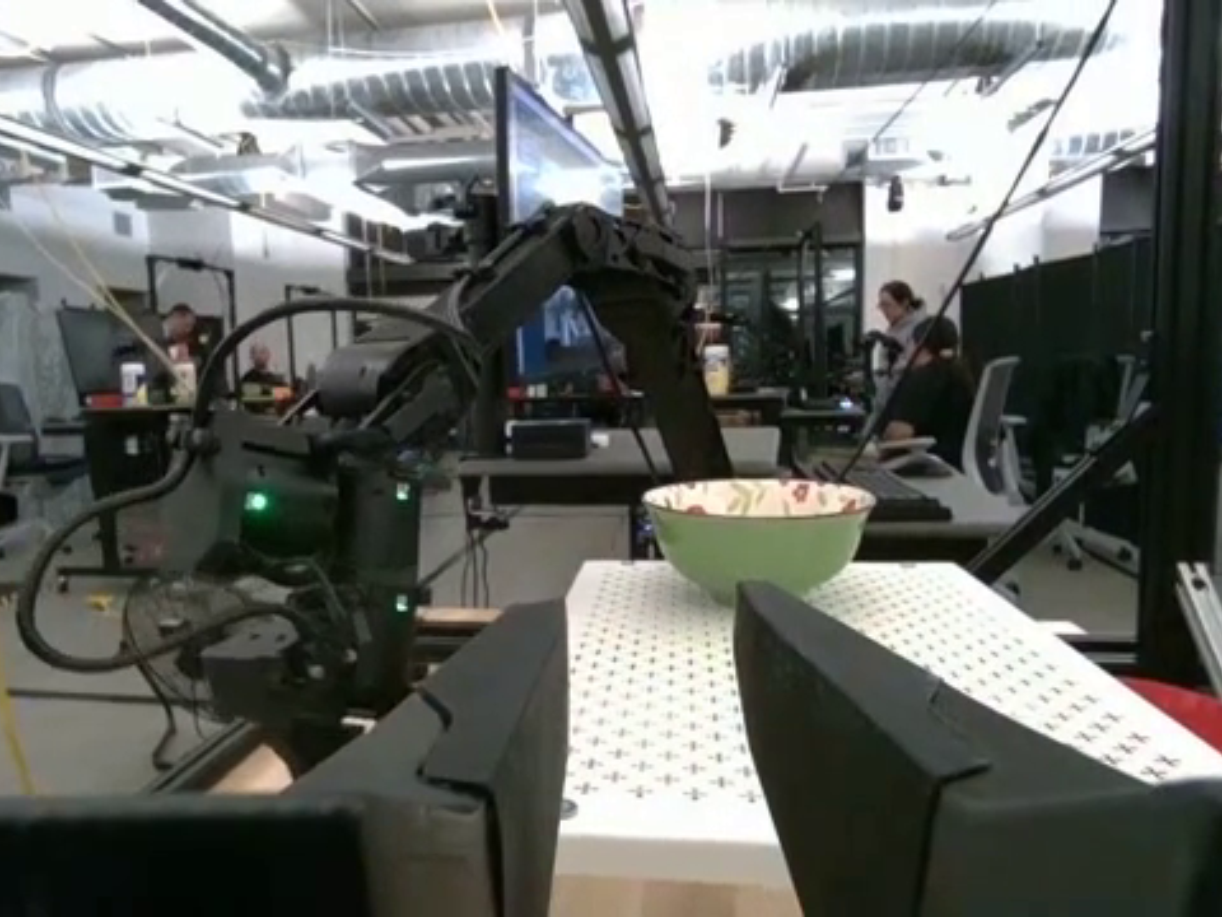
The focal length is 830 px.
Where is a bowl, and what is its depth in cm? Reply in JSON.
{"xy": [744, 531], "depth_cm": 39.1}
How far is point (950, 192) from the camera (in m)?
5.33
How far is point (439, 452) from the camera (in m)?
0.44
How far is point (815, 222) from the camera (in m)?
5.31
